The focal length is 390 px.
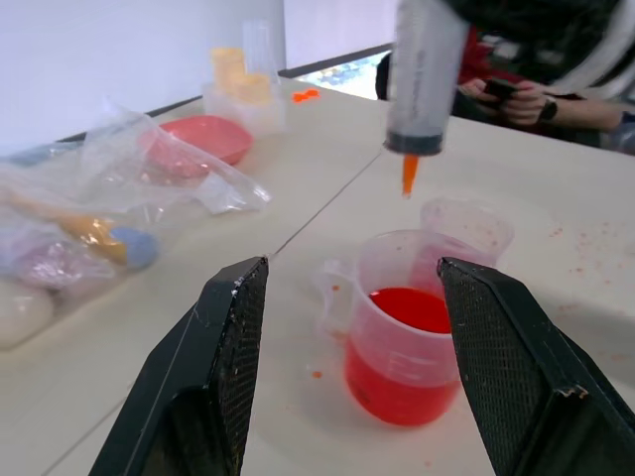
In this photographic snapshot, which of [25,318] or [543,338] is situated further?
[25,318]

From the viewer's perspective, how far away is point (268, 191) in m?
0.494

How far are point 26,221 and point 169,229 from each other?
0.401ft

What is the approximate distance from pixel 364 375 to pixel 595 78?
22.6 centimetres

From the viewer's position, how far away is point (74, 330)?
320mm

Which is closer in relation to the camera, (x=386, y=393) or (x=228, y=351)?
(x=228, y=351)

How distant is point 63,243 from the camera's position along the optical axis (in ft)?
1.042

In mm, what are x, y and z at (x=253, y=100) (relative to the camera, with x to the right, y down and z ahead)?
(-94, -203, 567)

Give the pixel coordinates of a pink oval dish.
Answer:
(203, 137)

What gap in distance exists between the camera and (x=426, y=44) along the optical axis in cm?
20.9

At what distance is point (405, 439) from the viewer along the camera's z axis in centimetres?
25.7

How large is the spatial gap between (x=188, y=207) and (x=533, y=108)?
35.04 inches

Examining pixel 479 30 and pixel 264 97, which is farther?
pixel 264 97

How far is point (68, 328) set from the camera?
0.322 m

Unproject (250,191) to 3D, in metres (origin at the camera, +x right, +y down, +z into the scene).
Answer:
(-0.077, -0.055, 0.445)

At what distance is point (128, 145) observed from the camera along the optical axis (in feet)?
1.476

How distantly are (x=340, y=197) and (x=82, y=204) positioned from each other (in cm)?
28.3

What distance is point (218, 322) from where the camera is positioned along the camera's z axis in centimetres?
6.7
